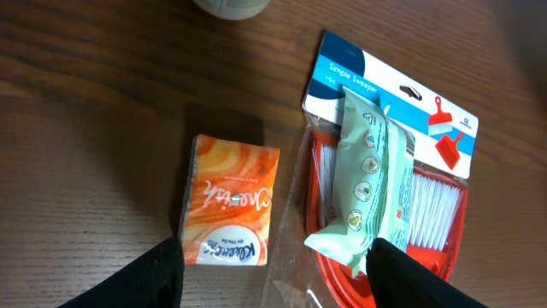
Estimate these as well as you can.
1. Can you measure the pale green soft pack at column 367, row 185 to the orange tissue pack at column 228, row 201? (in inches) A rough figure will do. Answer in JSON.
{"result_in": 4}
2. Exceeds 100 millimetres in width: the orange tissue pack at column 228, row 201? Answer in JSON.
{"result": false}
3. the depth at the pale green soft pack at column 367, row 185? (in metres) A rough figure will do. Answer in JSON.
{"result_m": 0.18}
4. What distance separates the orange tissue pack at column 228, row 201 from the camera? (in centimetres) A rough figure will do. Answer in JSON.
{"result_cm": 16}
